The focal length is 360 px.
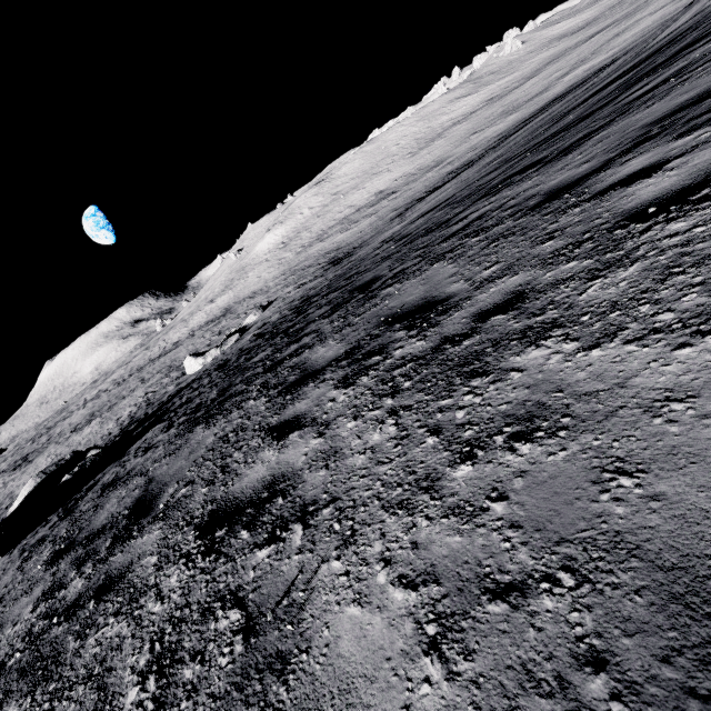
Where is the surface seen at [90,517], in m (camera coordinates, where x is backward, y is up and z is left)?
(-5.72, -2.60, 4.26)

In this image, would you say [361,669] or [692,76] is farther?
[692,76]

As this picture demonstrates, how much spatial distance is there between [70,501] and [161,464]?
5.41 m

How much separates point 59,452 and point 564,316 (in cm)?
4731

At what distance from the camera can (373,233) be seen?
28.4 m

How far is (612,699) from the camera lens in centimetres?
83

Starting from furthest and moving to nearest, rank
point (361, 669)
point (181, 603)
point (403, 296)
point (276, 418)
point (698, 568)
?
point (403, 296) > point (276, 418) > point (181, 603) > point (361, 669) > point (698, 568)

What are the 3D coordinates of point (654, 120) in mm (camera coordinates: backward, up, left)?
(-4453, 2943, -3750)

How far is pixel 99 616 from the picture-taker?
9.05ft

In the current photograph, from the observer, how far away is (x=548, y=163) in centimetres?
642

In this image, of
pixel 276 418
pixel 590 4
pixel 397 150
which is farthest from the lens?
pixel 590 4

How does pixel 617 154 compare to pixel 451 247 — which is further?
pixel 451 247

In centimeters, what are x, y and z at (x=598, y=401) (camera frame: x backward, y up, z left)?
(-154, -20, -105)

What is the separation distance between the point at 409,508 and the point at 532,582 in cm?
65

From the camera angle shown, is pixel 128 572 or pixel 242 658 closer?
pixel 242 658

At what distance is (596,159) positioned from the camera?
4660mm

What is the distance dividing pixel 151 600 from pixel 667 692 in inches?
113

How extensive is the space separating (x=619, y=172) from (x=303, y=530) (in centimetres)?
452

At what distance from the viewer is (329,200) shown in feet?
218

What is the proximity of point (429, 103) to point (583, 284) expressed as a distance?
8947 centimetres

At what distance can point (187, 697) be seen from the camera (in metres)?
1.61

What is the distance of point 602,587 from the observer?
1014 mm

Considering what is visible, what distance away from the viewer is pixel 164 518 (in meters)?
3.63
